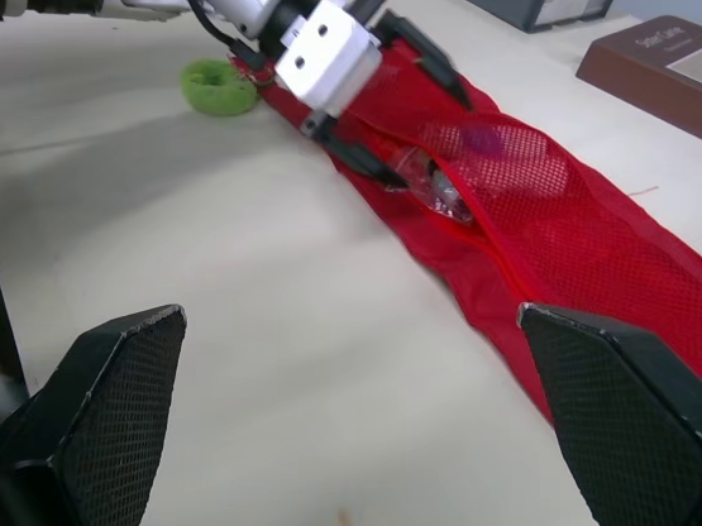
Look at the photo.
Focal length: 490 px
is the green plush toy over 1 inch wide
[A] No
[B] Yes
B
